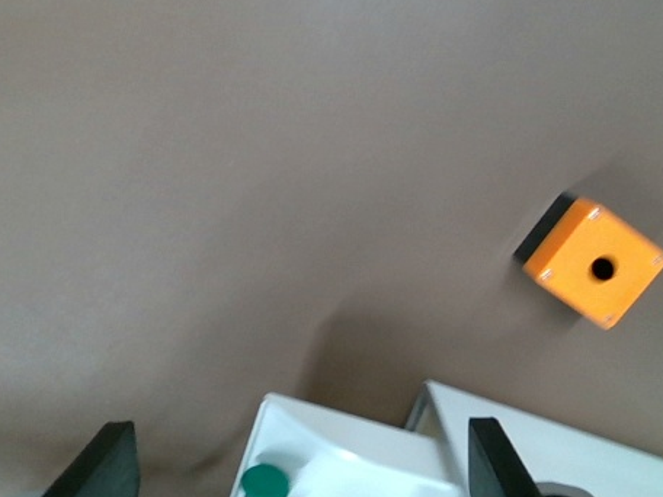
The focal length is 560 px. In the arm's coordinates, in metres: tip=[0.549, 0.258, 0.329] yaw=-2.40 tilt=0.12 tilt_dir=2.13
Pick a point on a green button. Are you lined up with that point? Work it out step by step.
Green button: pixel (266, 484)
Going straight down, the gripper lands at: (330, 205)
Gap right in the picture ≈ -0.051 m
Gap up in the picture ≈ -0.198 m
Picture right, in the arm's axes = (cos(yaw), sin(yaw)) = (cos(-2.40), sin(-2.40)) = (-0.737, -0.675)
Picture up, in the arm's axes = (-sin(yaw), cos(yaw)) = (0.675, -0.737)
Move = gap right × picture right + gap up × picture up = -0.051 × (-0.737, -0.675) + (-0.198) × (0.675, -0.737) = (-0.096, 0.180) m
Target = tip + move = (0.549, 0.258) + (-0.096, 0.180) = (0.453, 0.438) m
Distance to move = √((-0.096)² + 0.180²) = 0.204 m
Lined up (within 0.02 m)? 0.204 ≥ 0.02, so no
